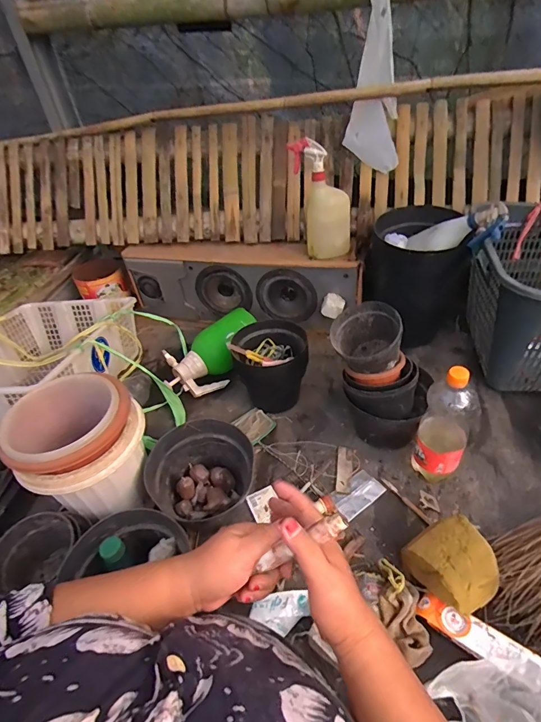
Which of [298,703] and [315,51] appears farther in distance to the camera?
[315,51]

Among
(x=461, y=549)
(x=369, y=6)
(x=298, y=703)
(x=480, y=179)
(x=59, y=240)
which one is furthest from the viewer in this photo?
(x=59, y=240)

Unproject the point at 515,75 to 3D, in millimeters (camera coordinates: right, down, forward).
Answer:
(513, -598, 816)

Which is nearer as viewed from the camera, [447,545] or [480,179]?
[447,545]

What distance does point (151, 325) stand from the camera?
118.9 cm

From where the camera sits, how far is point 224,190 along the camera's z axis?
3.596ft

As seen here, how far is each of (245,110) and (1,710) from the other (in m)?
1.20

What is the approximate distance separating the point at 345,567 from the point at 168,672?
17.5 centimetres

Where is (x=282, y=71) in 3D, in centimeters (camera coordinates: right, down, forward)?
(3.4, -82.5, 111.1)

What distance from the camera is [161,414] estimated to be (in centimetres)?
95.1

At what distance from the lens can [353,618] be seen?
1.094 feet

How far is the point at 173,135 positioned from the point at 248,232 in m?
0.37

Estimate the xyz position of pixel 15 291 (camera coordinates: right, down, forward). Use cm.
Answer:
(-74.9, -20.4, 114.7)

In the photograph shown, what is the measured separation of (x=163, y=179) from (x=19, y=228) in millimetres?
434

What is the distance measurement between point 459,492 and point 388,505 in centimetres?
13.7

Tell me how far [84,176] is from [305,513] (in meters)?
1.18

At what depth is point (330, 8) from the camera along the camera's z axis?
0.94 meters

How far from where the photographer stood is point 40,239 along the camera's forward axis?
111.3 centimetres

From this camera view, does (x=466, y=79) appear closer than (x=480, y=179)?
Yes

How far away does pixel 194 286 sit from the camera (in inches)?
44.72

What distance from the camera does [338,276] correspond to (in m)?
1.01

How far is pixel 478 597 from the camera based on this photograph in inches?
21.96

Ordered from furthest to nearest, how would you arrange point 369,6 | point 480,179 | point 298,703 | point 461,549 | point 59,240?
point 59,240 > point 480,179 > point 369,6 > point 461,549 > point 298,703
